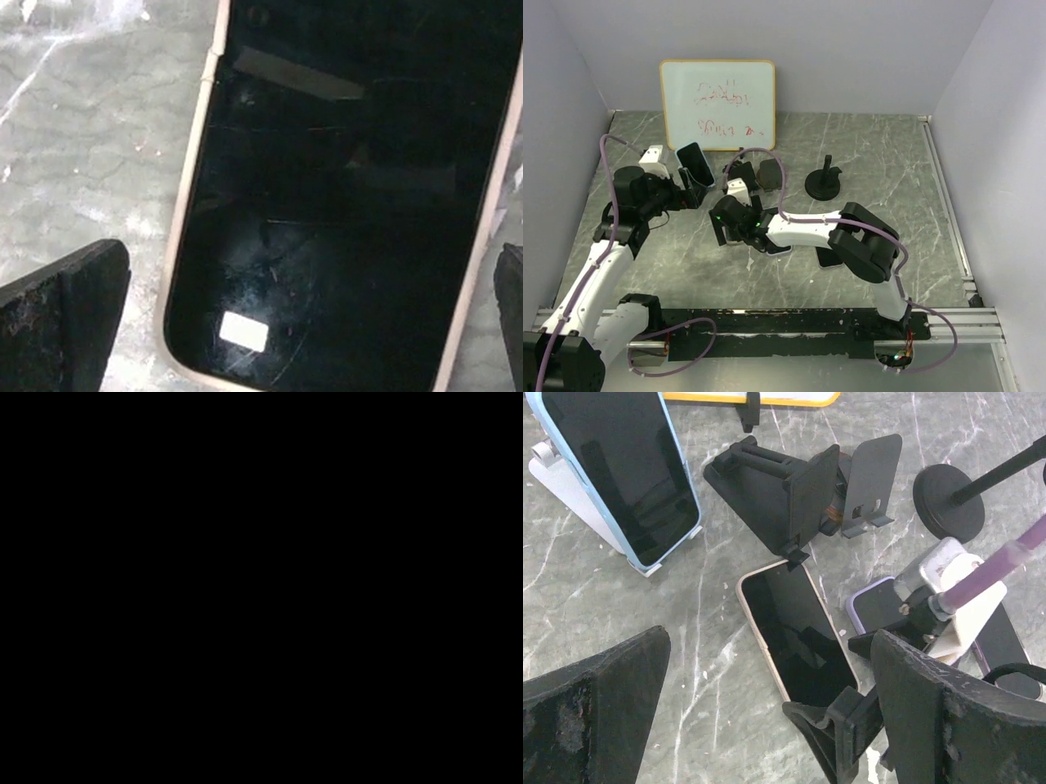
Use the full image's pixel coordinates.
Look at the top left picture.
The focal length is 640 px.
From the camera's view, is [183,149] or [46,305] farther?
[183,149]

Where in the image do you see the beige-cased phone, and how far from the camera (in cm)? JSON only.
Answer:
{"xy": [363, 126], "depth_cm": 15.3}

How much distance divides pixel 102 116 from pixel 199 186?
0.035 meters

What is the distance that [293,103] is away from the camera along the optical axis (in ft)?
0.511

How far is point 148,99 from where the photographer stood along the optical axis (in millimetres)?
173

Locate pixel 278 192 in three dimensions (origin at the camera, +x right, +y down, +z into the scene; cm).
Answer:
(0.5, -0.1, 15.9)

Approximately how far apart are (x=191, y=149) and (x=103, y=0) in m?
0.047

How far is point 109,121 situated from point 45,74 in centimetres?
2.2

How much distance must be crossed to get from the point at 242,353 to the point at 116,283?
0.120 feet

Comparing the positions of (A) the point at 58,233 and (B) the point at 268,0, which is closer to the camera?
(B) the point at 268,0

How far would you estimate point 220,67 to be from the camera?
159 millimetres

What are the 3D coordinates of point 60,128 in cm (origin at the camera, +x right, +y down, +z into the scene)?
(-5.4, -1.8, 17.9)

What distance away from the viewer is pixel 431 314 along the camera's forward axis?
6.01 inches

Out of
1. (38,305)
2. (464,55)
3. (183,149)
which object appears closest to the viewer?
(38,305)

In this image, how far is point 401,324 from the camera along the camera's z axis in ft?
0.508

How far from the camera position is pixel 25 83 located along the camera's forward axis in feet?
0.589

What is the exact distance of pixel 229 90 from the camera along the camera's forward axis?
15.8cm

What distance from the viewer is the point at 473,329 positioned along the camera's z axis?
163mm
